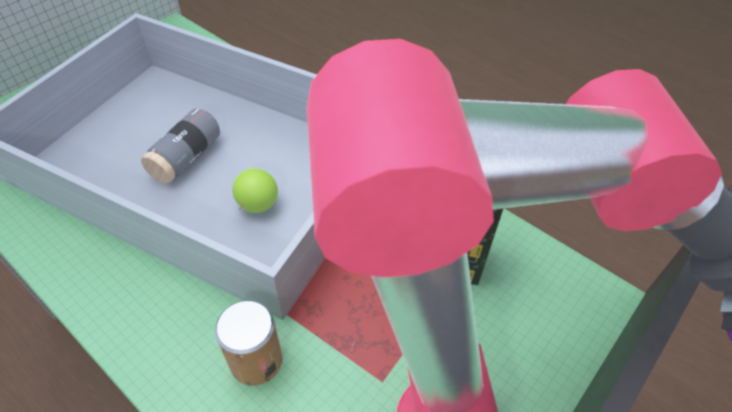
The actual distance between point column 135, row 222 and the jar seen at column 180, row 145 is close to 7 inches.
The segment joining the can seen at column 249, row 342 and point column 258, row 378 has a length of 3 inches.
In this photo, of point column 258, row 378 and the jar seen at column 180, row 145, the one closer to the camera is point column 258, row 378.
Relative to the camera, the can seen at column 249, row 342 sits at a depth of 26 inches.
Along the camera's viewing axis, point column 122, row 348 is 30 inches out.
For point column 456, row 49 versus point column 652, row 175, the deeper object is point column 456, row 49.
